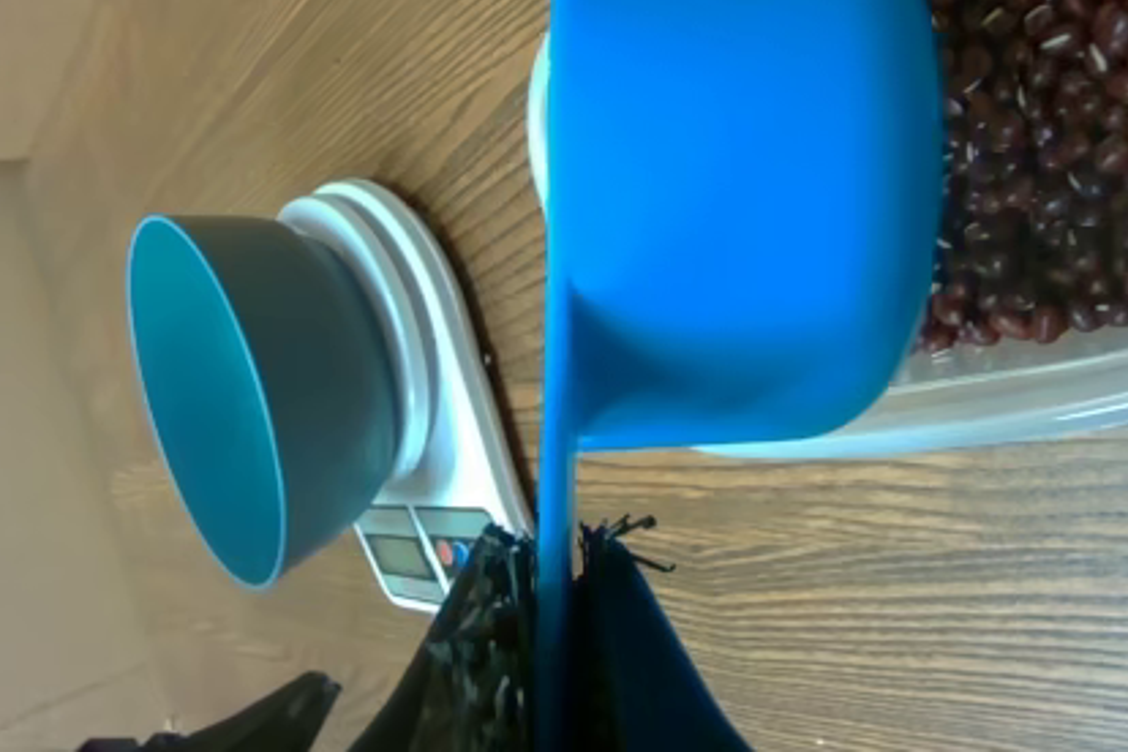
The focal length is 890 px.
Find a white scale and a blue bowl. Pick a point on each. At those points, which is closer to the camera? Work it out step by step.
White scale: pixel (453, 491), depth ≈ 39.6 cm
Blue bowl: pixel (265, 371), depth ≈ 31.9 cm
Compare the depths: 31.9 < 39.6
Answer: blue bowl
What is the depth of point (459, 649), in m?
0.066
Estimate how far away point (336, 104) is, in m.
0.449
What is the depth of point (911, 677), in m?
0.262
